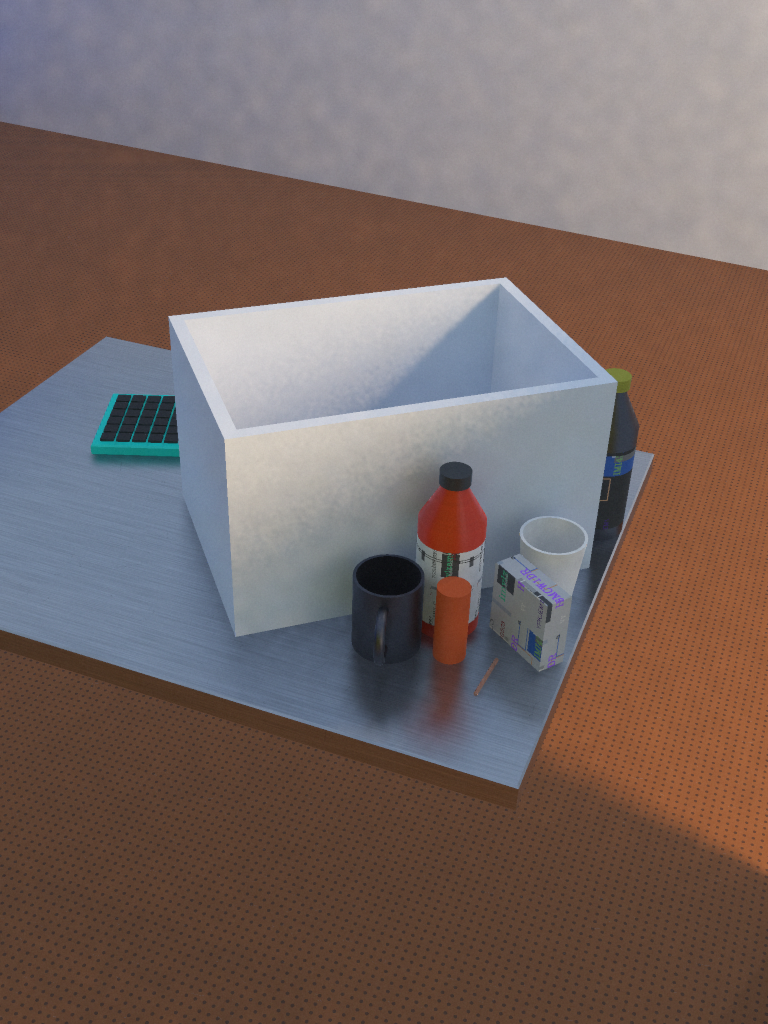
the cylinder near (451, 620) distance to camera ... 108.5 centimeters
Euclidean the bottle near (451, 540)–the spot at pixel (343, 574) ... 12.3 centimeters
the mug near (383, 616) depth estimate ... 106.1 centimeters
